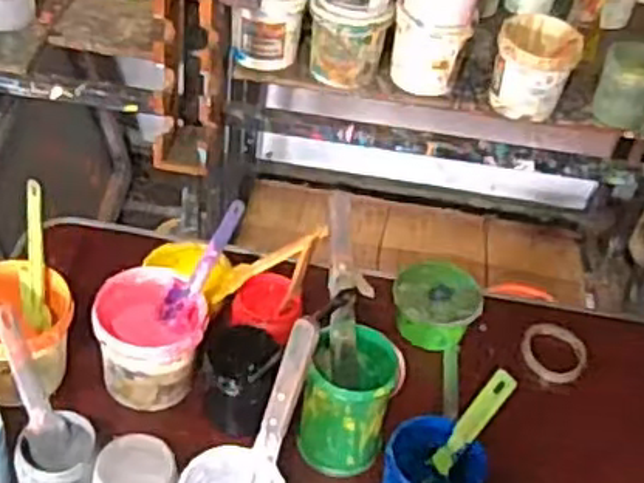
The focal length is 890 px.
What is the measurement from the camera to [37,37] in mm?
1402

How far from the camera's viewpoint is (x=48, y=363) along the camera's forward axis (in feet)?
3.258

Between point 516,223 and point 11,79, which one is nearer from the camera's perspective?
point 11,79

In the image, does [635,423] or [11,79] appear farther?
[11,79]

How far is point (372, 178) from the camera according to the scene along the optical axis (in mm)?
2290

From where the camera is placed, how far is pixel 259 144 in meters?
2.243

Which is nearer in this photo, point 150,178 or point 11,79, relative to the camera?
point 11,79

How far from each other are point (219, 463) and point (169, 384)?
17.3 centimetres

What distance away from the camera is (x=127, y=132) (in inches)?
87.56

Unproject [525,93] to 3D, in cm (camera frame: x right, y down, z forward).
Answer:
(31.2, -22.7, 137.4)

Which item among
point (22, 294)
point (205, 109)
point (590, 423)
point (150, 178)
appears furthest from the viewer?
point (150, 178)

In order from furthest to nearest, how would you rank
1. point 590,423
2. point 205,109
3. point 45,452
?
point 205,109, point 590,423, point 45,452

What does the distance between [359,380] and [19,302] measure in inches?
16.00

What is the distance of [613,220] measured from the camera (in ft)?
7.207

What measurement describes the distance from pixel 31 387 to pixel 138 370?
0.432 feet

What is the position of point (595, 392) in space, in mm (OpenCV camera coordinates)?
(346, 191, 1138)

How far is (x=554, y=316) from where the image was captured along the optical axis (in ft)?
3.922

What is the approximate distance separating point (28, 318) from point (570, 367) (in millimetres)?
681

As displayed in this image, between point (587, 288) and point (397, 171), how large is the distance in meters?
0.545

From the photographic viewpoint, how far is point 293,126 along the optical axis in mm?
1377

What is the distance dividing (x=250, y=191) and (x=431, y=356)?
1.146 meters

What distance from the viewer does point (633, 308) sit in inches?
74.82

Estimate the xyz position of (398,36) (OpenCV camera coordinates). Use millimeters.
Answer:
(120, -321, 1394)
